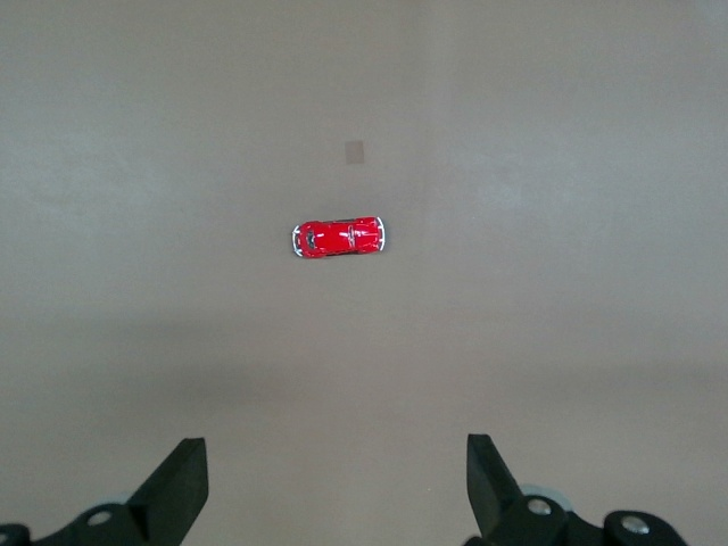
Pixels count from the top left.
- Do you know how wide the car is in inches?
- Approx. 1.7 inches.
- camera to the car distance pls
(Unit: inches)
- Approx. 21.9 inches.
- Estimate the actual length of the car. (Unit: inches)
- Approx. 4.7 inches.
